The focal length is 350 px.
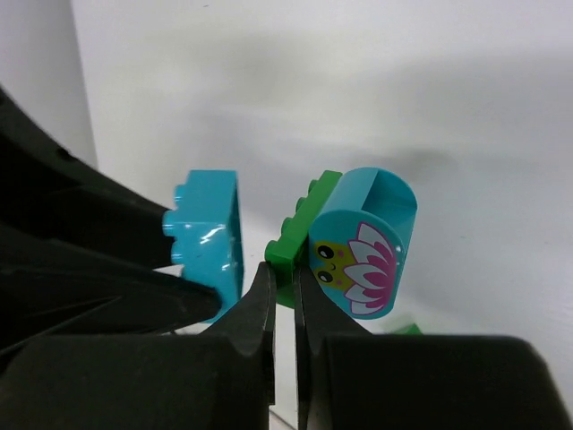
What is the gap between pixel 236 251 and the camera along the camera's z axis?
0.460ft

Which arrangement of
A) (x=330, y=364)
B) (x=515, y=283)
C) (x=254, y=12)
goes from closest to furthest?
(x=330, y=364)
(x=515, y=283)
(x=254, y=12)

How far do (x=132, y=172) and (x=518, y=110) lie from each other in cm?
47.7

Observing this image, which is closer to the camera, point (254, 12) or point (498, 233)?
point (498, 233)

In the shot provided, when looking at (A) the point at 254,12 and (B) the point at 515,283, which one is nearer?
(B) the point at 515,283

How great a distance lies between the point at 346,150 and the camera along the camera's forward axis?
26.0 cm

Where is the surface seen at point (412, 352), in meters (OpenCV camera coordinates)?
(0.011, 0.013, 0.033)

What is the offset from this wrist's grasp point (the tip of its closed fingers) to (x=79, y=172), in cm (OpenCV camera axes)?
(-8.9, -4.2, 0.0)

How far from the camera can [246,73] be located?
310mm

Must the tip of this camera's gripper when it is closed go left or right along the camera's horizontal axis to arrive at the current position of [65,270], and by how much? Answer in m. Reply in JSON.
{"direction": "left", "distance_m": 0.074}

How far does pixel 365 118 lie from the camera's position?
24.4 centimetres

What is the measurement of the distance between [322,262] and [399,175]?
12.3cm

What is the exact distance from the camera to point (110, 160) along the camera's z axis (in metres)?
0.550

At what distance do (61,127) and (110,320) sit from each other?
634mm

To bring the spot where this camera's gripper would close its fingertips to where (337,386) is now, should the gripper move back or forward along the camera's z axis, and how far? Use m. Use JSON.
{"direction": "back", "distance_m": 0.105}

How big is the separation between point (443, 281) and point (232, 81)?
0.247 metres

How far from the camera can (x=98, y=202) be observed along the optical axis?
0.152 metres

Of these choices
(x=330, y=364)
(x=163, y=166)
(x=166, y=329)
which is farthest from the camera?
(x=163, y=166)

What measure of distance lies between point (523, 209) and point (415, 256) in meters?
0.072

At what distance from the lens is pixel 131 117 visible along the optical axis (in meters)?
0.474

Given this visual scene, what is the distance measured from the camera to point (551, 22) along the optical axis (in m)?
0.167

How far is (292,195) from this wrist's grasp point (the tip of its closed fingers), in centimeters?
16.3

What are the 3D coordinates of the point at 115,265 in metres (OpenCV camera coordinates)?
(-0.064, 0.017, 0.127)

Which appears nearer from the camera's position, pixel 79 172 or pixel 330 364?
pixel 330 364

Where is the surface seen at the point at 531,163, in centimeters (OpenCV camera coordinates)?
(12.7, -3.0, 18.6)

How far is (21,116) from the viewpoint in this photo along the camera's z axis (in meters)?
0.143

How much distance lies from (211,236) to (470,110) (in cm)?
16.5
